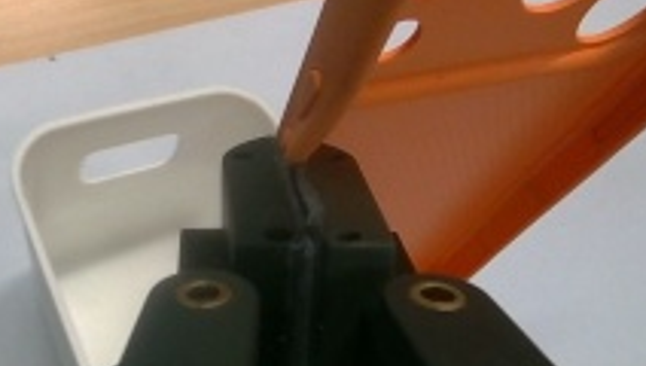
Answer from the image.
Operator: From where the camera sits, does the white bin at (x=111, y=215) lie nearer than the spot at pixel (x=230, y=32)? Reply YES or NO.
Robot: YES
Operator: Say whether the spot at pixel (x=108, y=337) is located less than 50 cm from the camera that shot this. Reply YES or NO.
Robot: YES
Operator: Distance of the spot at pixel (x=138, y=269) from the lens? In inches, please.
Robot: about 11.5 in
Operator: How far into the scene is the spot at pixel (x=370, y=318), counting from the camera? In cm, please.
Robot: about 8.6 cm
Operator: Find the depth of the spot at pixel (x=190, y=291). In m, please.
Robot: about 0.081 m
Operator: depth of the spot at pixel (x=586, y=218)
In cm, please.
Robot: about 40.8 cm
